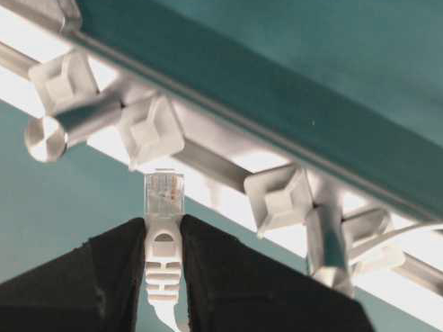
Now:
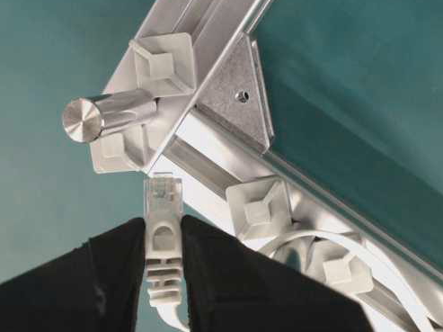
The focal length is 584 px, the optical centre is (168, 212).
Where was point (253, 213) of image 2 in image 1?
[56, 90]
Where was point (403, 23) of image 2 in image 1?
out of view
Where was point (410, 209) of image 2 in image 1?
[226, 73]
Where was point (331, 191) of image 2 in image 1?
[148, 68]
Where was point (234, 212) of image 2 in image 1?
[41, 94]
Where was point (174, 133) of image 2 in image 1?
out of view
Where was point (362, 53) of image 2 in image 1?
out of view
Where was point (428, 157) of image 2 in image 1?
[231, 17]
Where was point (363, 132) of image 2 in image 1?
[168, 5]
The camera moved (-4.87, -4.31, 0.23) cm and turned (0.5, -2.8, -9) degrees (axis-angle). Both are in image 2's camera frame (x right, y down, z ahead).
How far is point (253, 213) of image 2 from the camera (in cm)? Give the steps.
Same point in image 1: (56, 90)
Lens distortion: small
Without the rotation = (56, 90) rotated by (-0.5, 2.8, 9) degrees = (105, 83)
Parallax in x = 105 - 253 = -148 px
Pixels from centre = 105 - 168 = -63 px
Depth = (focal length * move right - pixels from centre * move ahead) / parallax = (584 * (-4.87) - (-63) * 0.23) / (-148) = (-2844.08 - (-14.49)) / (-148) = -2829.59 / (-148) = 19.1 cm
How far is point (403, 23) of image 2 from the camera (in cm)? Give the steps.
Same point in image 1: out of view, so can't triangulate
Depth ≈ 19.9 cm
